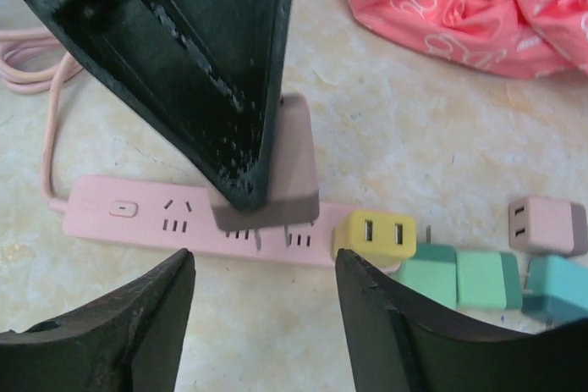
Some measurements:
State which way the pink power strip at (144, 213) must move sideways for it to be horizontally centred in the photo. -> Right
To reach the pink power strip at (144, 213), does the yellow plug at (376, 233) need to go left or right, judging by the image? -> Left
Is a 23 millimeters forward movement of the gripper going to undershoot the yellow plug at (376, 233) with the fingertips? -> Yes
